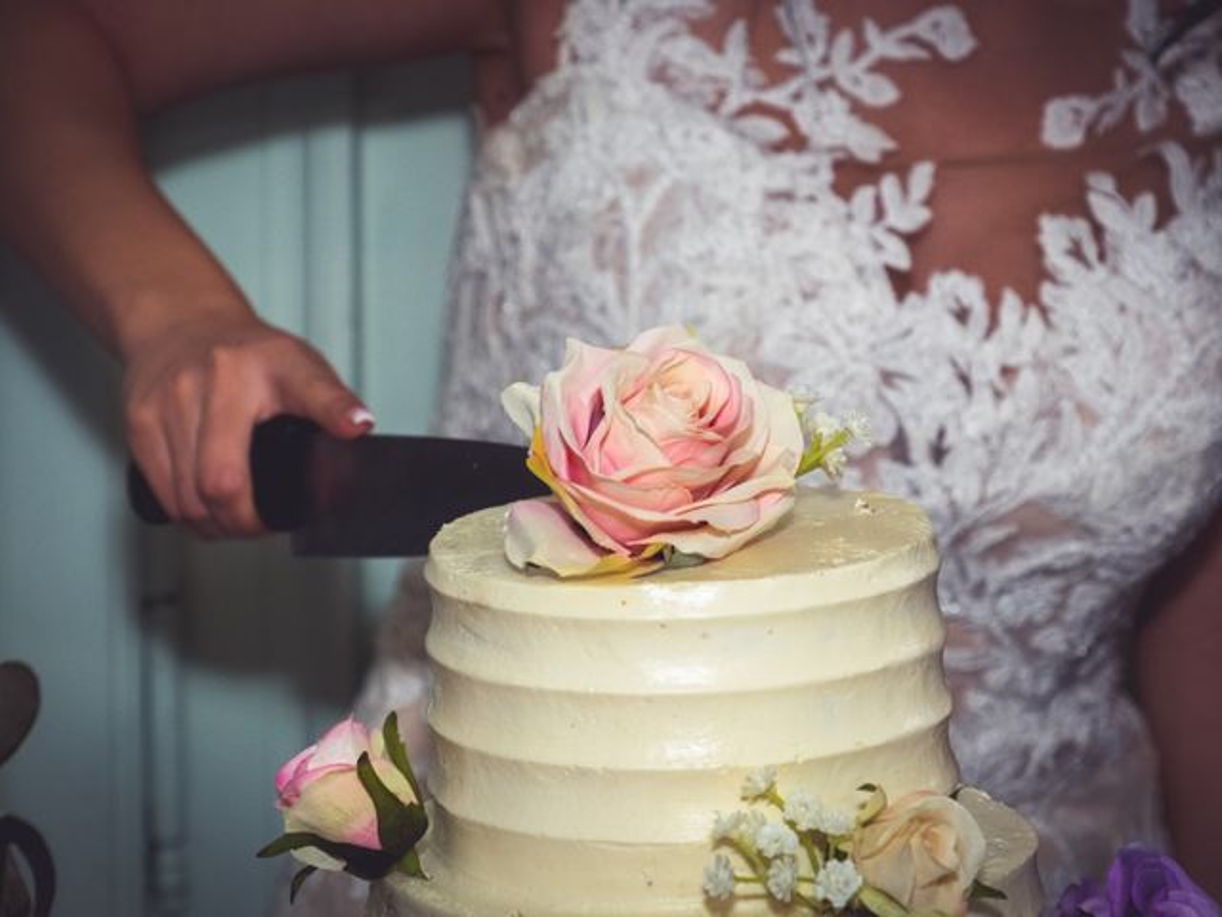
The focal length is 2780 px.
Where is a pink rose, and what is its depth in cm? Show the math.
Position in the image: (652, 457)
Edge pixels: (510, 511), (797, 423)
Apparent size = sqrt((797 - 510)**2 + (511 - 423)**2) = 300 px
True size ~ 9.9 cm
Depth = focal length * true size / apparent size = 2780 * 9.9 / 300 = 91.7 cm
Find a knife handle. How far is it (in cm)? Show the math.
Position in the image: (264, 476)
Edge pixels: (132, 507), (308, 463)
Apparent size = sqrt((308 - 132)**2 + (507 - 463)**2) = 181 px
True size ~ 8.3 cm
Depth = focal length * true size / apparent size = 2780 * 8.3 / 181 = 127.5 cm
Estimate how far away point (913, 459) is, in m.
1.377
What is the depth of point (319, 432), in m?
1.260
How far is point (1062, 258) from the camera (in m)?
1.391
